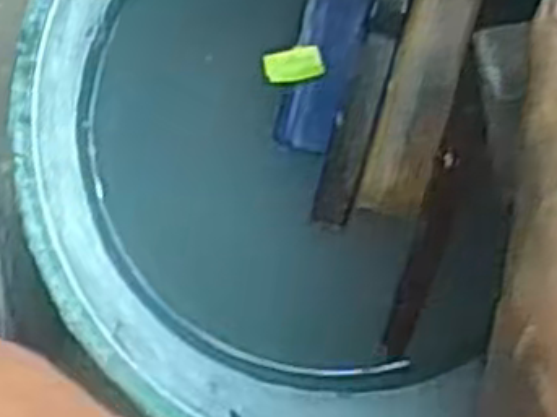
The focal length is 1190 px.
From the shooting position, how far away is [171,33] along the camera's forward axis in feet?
2.181

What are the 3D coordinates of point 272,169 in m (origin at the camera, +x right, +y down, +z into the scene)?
(-0.004, -0.022, 0.671)

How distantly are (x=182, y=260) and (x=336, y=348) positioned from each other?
0.099 meters

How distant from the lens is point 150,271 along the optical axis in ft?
2.179

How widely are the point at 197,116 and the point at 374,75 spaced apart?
10.2cm

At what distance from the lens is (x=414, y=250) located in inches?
26.69

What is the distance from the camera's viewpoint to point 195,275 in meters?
0.672

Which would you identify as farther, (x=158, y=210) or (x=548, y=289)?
(x=158, y=210)

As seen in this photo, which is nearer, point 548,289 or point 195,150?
point 548,289

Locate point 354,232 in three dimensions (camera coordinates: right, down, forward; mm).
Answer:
(43, 14, 674)

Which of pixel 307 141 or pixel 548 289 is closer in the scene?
pixel 548 289

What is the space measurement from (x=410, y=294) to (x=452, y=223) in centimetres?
4.7

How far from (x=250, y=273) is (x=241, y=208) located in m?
0.037

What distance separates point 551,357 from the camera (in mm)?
432

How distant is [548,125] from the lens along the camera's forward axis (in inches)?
19.58

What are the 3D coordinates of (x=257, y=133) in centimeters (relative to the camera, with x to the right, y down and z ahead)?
(-1.2, -4.2, 67.1)

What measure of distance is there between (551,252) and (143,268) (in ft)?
0.887

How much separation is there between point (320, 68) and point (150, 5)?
0.335 feet

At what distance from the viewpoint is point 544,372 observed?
42.7 cm

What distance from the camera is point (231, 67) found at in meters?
0.667

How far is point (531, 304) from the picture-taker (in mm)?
454
